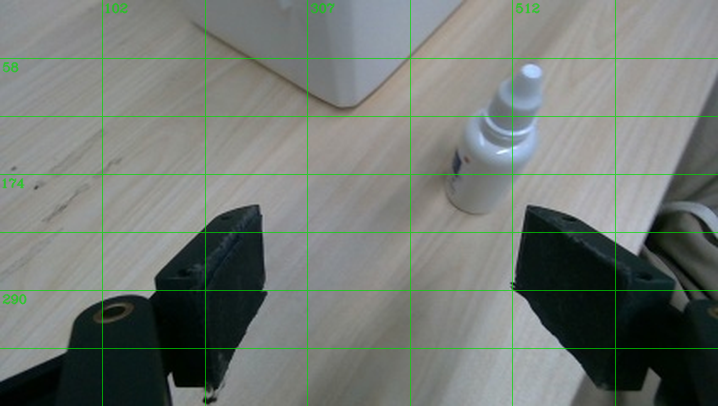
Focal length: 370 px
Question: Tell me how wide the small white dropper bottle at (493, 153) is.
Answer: 0.029 metres

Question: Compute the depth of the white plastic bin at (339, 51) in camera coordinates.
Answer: 0.178 metres

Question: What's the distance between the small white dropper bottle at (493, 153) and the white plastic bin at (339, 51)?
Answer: 0.088 metres

